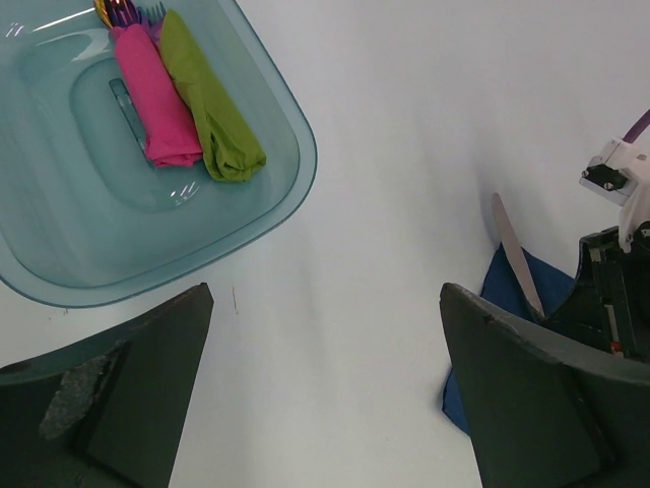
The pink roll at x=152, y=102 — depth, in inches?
14.2 inches
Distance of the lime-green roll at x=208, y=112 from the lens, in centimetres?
37.7 centimetres
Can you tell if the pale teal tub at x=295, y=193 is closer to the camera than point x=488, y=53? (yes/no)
yes
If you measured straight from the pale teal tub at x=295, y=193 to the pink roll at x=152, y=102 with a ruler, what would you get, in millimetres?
168 millimetres
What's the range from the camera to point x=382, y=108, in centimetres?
44.4 centimetres
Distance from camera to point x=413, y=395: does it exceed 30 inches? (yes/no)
no
